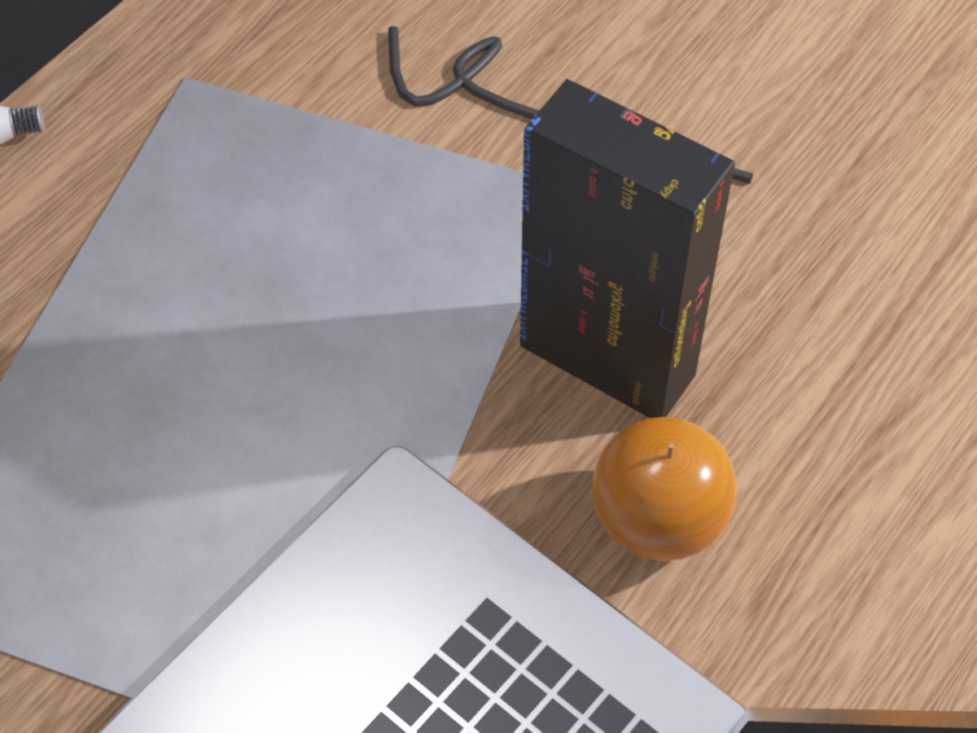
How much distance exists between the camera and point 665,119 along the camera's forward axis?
1003mm

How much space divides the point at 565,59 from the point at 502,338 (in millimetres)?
207

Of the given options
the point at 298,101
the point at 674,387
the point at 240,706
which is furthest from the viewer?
the point at 298,101

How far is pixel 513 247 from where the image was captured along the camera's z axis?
0.95 metres

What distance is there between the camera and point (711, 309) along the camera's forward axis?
0.93 metres

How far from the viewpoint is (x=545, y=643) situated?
0.81 metres

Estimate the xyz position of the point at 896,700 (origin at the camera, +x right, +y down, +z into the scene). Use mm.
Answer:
(195, 159, 811)

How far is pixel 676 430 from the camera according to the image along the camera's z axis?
32.21 inches

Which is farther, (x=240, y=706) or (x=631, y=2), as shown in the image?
(x=631, y=2)

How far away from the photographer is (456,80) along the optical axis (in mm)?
1012

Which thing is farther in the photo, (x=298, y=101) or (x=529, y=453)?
(x=298, y=101)

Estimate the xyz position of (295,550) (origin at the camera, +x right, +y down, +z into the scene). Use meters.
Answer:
(-0.096, 0.091, 0.839)

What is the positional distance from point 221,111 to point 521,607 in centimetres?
37.0

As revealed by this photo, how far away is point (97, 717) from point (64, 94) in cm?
39.6

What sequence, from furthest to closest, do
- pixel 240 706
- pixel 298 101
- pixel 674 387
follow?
pixel 298 101, pixel 674 387, pixel 240 706

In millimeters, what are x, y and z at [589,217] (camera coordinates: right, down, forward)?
(47, -69, 787)

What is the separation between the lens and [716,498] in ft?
2.65

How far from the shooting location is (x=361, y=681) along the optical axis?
0.80 m

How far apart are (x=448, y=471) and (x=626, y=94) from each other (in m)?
0.28

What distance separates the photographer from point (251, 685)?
2.631 feet

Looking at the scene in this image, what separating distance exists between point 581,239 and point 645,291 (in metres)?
0.04

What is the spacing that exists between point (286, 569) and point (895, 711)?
30.4 cm

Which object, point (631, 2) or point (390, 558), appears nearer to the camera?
point (390, 558)
